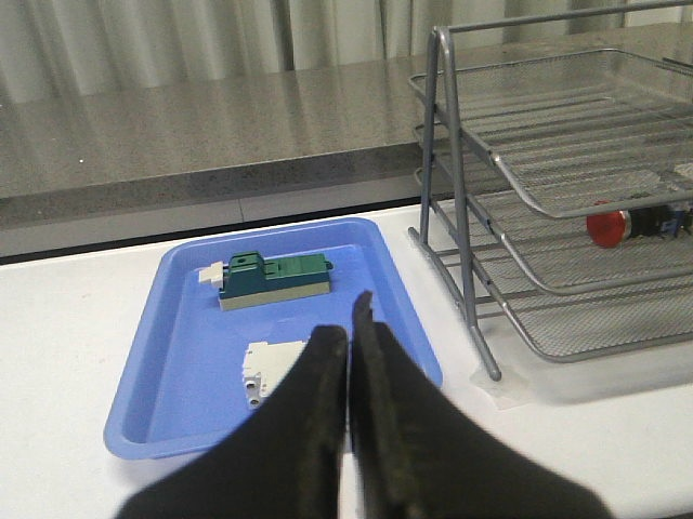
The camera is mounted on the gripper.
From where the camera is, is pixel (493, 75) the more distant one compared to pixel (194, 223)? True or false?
false
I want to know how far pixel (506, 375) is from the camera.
The picture puts pixel (506, 375) at a depth of 45.6 cm.
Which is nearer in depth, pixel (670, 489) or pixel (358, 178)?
Comparing how far pixel (670, 489) and pixel (358, 178) are from the camera, the nearer is pixel (670, 489).
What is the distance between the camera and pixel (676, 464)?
The camera is separated from pixel (676, 464) by 36.6 cm.
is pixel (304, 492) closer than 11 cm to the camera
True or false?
true
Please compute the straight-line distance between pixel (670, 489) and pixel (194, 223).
The estimated distance from pixel (194, 223) to pixel (670, 489) is 60.9 cm.
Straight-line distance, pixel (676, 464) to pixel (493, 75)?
The distance from pixel (676, 464) to pixel (493, 75) is 45.0 cm.
